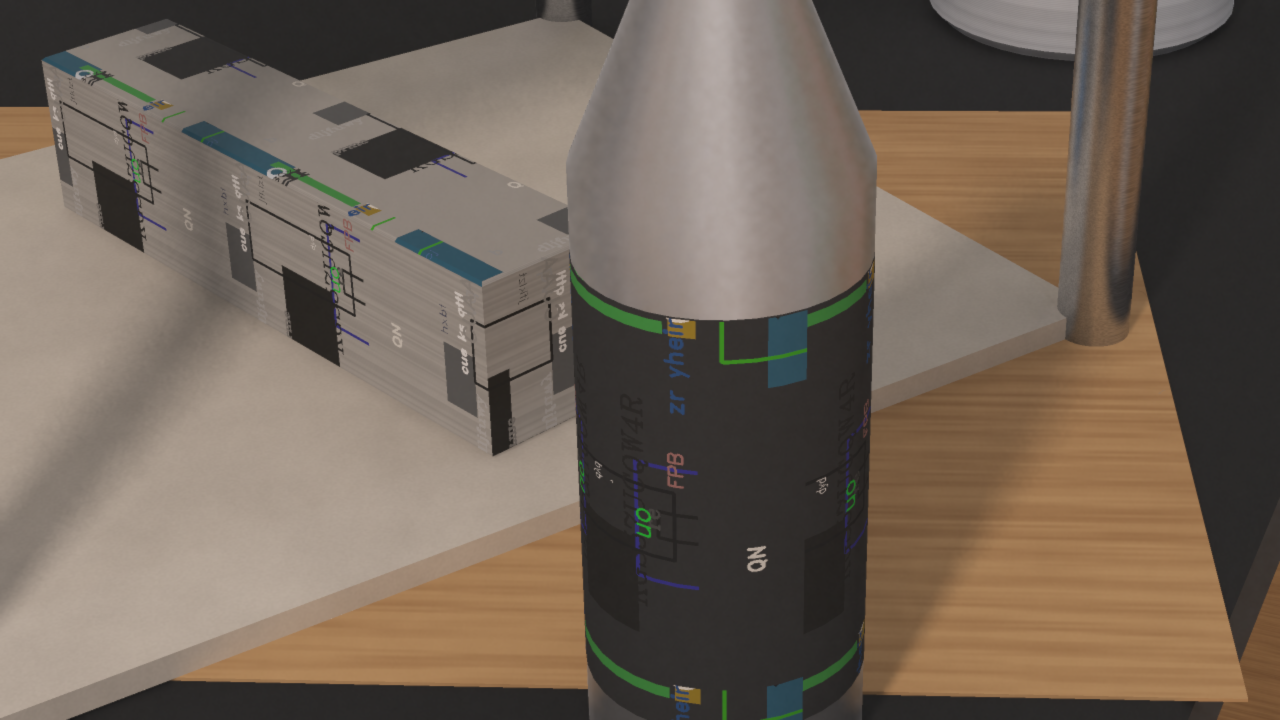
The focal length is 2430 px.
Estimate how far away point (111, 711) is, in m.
0.477
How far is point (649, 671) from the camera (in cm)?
43.9
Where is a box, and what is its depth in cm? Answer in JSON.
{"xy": [325, 226], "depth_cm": 56.0}
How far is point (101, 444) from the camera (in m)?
0.552
